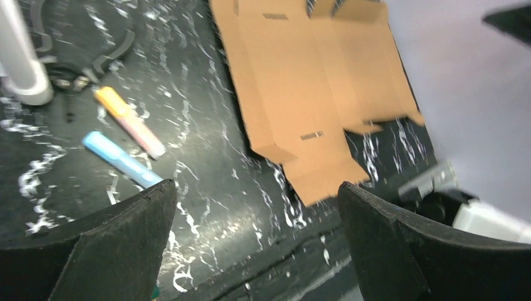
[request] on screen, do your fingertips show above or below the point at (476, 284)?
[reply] Above
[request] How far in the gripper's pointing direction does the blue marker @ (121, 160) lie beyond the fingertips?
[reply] 13.9cm
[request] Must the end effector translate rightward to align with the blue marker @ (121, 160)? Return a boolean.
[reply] False
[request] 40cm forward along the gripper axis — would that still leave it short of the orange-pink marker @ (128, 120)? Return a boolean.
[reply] False
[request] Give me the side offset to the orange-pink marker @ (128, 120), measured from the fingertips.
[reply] Left: 17.9cm
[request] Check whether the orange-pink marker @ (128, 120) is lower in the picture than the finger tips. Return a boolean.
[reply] False
